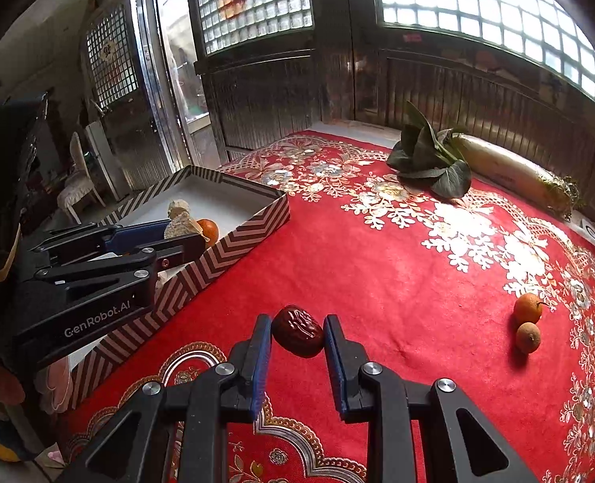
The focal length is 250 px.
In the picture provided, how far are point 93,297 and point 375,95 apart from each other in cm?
71.6

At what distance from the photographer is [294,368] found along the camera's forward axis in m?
0.158

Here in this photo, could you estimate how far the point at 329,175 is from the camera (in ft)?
1.189

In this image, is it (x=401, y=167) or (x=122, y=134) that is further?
(x=122, y=134)

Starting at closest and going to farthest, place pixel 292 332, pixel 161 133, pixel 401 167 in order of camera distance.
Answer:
pixel 292 332
pixel 401 167
pixel 161 133

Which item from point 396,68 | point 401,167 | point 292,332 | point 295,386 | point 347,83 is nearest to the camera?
point 292,332

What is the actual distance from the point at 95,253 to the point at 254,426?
0.530ft

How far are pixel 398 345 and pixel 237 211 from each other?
24.2cm

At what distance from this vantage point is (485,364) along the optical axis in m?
0.134

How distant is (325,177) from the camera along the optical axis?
1.178 ft

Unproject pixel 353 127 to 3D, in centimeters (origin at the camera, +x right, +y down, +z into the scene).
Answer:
(14.0, -28.7, 55.8)

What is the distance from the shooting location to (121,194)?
221.9 centimetres

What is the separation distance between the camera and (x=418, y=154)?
1.008 feet

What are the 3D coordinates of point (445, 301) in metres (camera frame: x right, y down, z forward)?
(0.132, 0.051, 0.185)

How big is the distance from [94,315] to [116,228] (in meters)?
0.092

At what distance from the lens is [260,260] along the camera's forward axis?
0.796 feet

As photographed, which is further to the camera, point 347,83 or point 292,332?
point 347,83

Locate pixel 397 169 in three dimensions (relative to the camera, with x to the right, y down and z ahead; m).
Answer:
(0.163, -0.120, 0.365)

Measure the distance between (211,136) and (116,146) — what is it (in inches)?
38.43

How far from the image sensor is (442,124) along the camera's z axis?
493 mm

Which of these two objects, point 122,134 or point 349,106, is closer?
point 349,106

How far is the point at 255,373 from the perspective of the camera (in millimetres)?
74

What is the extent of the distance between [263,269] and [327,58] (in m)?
0.671
